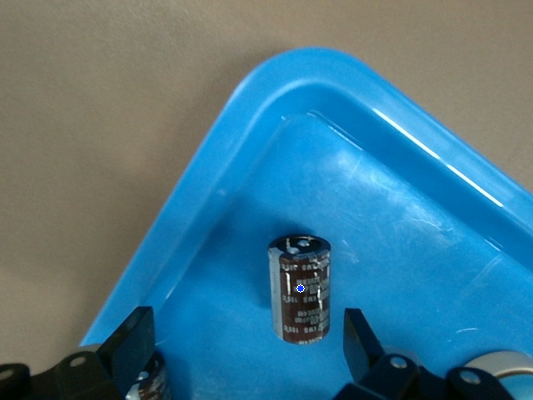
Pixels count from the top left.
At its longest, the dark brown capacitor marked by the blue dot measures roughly 5.1 centimetres.
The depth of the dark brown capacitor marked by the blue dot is 14.3 centimetres.
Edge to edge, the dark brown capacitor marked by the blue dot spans 2.7 centimetres.
